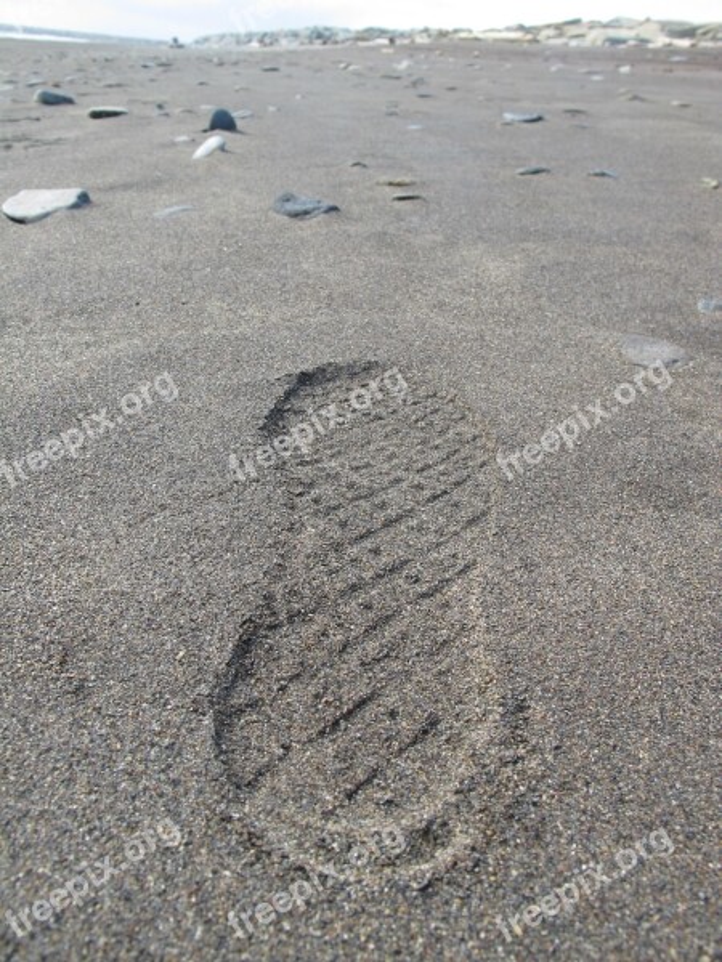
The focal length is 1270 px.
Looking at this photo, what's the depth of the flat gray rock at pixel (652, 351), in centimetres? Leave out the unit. 70.5
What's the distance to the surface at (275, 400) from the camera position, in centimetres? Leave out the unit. 64.2
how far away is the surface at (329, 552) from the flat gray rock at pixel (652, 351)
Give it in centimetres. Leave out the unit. 25.3
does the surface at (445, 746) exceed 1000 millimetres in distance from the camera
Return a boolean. false
